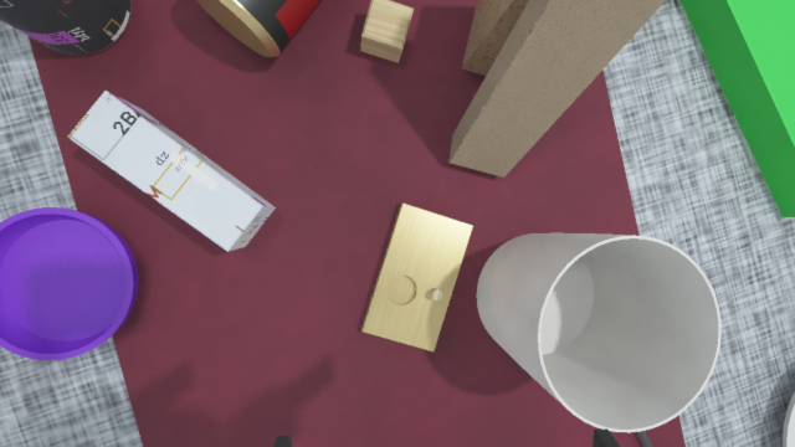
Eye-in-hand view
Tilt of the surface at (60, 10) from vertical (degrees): 0
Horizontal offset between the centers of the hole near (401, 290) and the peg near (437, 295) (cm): 2.3
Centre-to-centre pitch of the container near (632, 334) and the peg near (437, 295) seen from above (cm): 7.8
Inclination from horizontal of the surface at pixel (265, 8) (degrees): 43
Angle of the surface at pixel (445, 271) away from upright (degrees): 90
